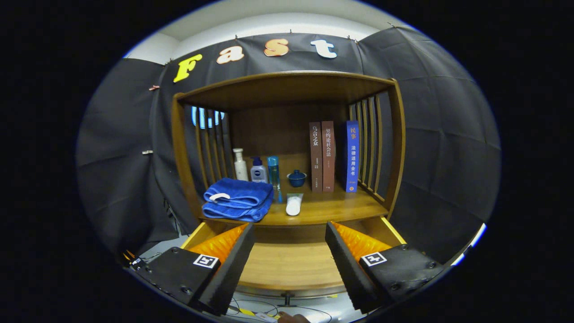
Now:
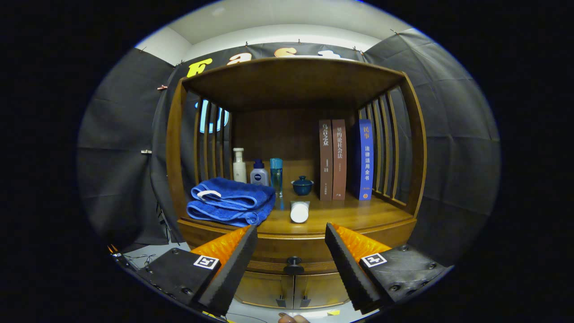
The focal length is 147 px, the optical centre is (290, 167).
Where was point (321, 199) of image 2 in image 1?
[313, 191]
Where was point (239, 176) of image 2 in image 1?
[241, 174]
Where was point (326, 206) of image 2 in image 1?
[317, 198]
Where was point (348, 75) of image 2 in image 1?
[336, 83]
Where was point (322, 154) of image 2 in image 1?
[312, 153]
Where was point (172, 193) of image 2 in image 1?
[187, 197]
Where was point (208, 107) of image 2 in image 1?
[205, 114]
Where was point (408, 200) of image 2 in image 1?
[386, 197]
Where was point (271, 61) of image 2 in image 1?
[262, 78]
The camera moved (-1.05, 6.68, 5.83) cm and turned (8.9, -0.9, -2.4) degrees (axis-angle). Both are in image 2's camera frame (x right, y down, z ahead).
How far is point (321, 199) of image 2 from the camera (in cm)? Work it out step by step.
Match in image 1: (313, 191)
Lens distortion: too large to triangulate
Estimated depth ≈ 41.7 cm
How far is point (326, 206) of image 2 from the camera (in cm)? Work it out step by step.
Match in image 1: (317, 198)
Lens distortion: too large to triangulate
Estimated depth ≈ 36.6 cm
